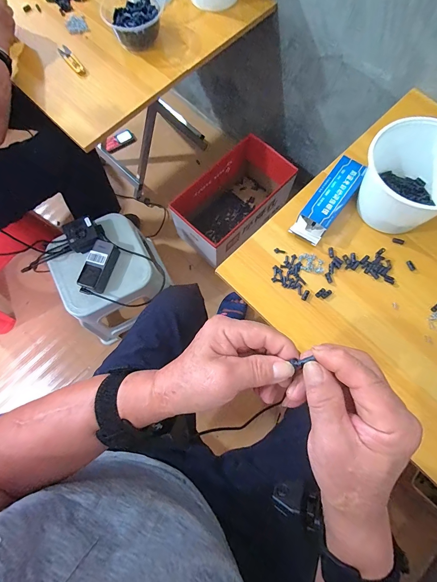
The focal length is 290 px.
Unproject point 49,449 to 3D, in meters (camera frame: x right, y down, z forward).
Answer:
(-0.150, 0.142, 0.254)

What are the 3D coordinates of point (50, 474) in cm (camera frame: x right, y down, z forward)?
(-15.3, 16.7, 25.9)

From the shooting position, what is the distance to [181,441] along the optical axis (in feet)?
1.45

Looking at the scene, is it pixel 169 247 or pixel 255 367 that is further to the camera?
pixel 169 247

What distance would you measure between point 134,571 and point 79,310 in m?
0.65

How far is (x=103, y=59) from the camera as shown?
69.6 centimetres

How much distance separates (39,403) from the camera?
0.28 meters

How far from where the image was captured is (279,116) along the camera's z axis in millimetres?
956

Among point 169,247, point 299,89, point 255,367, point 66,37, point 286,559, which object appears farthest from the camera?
point 169,247

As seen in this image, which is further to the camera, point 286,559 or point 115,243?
point 115,243

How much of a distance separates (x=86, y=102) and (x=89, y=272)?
386 mm

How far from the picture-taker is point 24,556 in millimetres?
180

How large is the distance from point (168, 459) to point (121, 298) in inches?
18.27

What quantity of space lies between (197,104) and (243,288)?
1070 mm

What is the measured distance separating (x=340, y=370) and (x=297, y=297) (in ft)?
1.00

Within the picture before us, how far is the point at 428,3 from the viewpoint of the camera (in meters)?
0.52

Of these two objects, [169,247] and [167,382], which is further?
[169,247]

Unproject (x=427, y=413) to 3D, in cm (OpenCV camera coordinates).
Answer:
(33.5, 19.7, 46.5)

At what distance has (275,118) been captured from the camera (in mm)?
980

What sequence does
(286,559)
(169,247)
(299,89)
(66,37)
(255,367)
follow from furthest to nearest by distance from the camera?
(169,247)
(299,89)
(66,37)
(286,559)
(255,367)

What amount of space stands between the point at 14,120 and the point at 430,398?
1010 mm

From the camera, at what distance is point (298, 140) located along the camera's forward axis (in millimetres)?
963

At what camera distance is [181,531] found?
27.8cm
